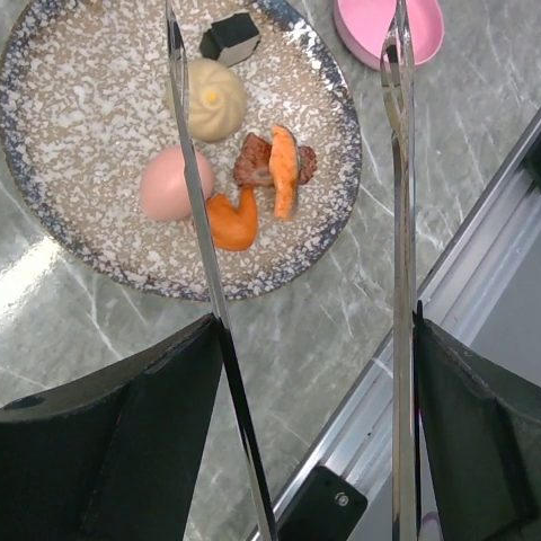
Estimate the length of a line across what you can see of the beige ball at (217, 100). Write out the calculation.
Physical size: about 5.6 cm
Endpoints: (217, 62), (217, 140)
Size in pixels = 140 - 62 = 78 px
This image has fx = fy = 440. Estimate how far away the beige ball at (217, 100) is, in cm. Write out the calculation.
Distance from the camera = focal length * physical size / size in pixels = 440 * 5.6 / 78 = 31.6 cm
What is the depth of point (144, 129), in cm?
33.8
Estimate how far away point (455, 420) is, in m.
0.10
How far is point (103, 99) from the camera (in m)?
0.33
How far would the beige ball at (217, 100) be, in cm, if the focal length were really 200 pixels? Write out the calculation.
Distance from the camera = focal length * physical size / size in pixels = 200 * 5.6 / 78 = 14.4 cm
